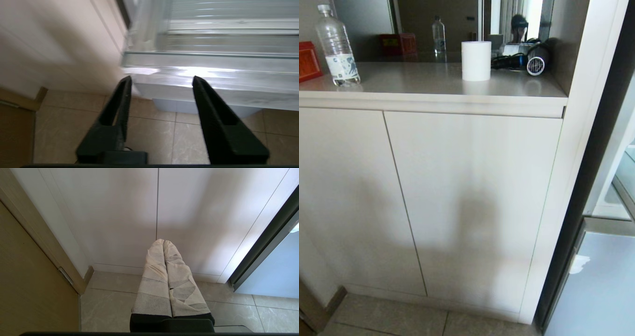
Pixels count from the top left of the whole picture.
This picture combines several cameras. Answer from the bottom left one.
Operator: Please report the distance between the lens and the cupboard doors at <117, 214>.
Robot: That's 77.4cm.
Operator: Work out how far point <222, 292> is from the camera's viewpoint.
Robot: 109.2cm from the camera.
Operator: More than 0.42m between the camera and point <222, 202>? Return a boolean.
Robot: true
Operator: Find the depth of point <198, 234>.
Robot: Its depth is about 80.8cm.
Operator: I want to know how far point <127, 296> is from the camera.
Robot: Roughly 107.2cm.
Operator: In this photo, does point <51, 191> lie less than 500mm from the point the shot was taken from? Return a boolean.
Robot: false
